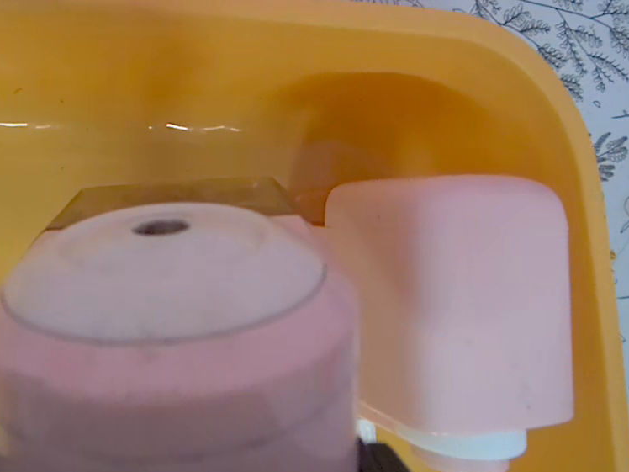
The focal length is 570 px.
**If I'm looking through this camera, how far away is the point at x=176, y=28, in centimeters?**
14.7 cm.

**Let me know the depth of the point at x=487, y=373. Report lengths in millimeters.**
171 mm.

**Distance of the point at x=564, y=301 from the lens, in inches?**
7.2 in.

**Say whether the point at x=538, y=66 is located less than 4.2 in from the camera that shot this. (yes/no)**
No.

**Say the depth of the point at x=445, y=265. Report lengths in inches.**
6.5 in.

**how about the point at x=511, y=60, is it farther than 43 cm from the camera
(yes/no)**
No.

